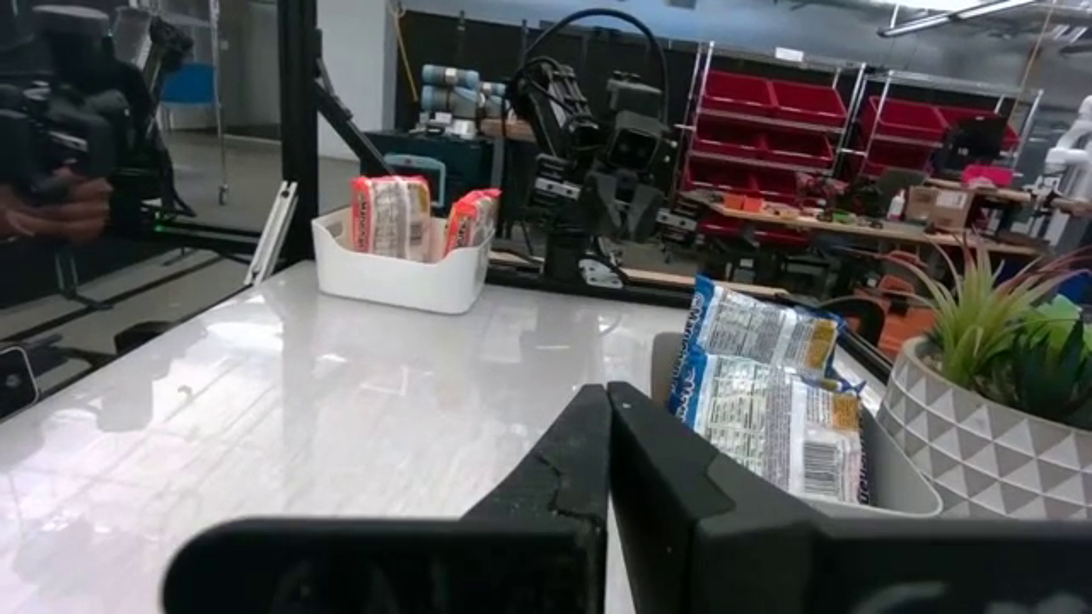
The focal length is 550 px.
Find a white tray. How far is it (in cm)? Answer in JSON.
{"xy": [437, 287], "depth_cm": 61.3}
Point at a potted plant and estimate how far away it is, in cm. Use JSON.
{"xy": [983, 415], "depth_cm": 27.9}
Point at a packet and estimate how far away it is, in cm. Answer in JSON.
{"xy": [393, 224], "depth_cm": 65.3}
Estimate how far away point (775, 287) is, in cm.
294.8
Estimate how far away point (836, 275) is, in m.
2.976
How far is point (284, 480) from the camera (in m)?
0.339
